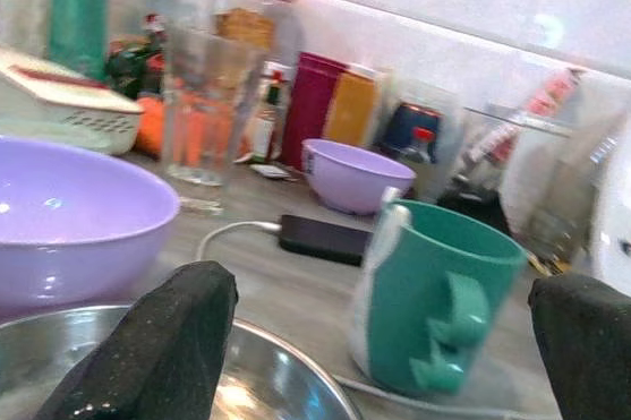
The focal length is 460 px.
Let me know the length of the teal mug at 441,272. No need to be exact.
About 11cm.
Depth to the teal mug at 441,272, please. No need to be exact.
About 22cm.
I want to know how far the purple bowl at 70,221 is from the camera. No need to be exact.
About 27cm.
